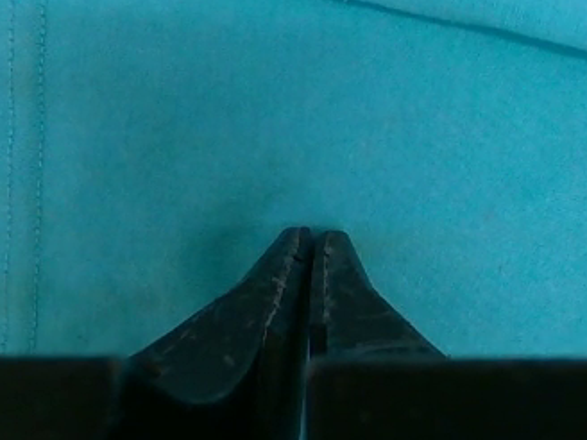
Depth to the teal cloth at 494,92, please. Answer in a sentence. Looking through the camera, the teal cloth at 494,92 is about 5.7in away.
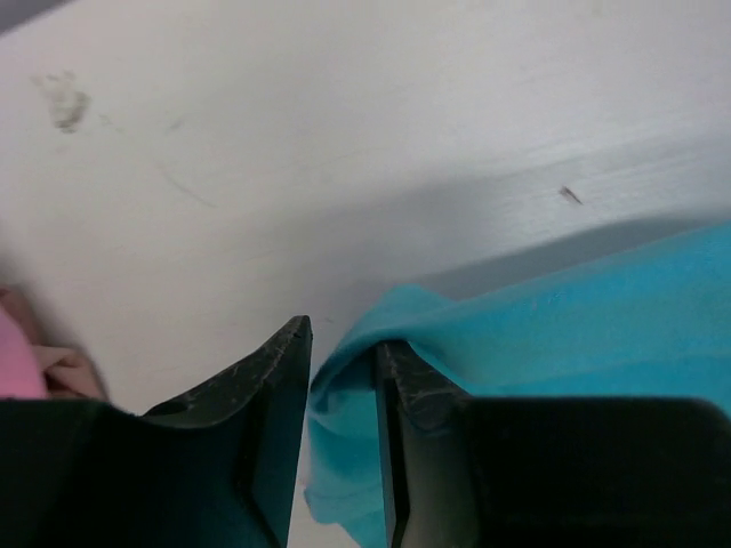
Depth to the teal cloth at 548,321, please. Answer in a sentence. Looking through the camera, the teal cloth at 548,321 is about 6.6in away.
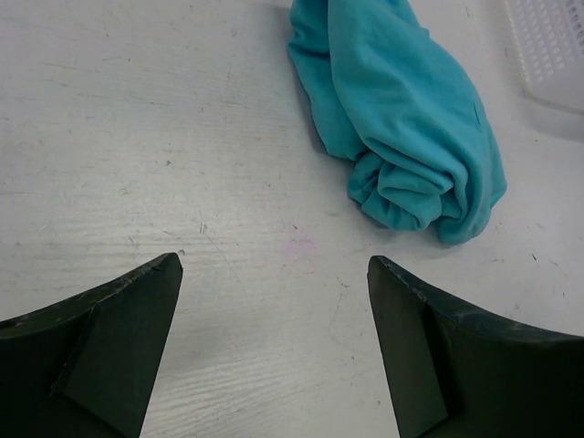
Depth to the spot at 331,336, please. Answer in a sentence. Looking through the camera, the spot at 331,336 is about 9.8in away.
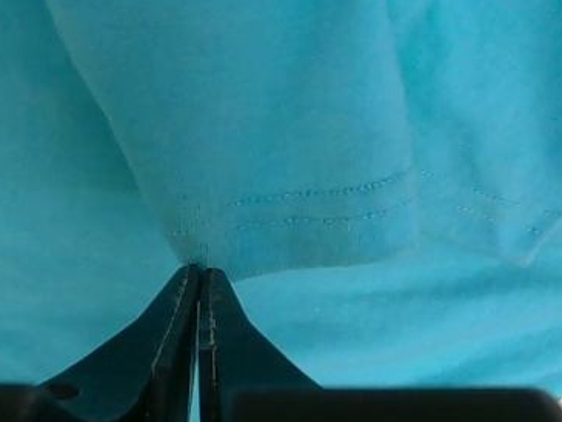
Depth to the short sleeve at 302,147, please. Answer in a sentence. Looking through the camera, the short sleeve at 302,147 is about 6.3in away.
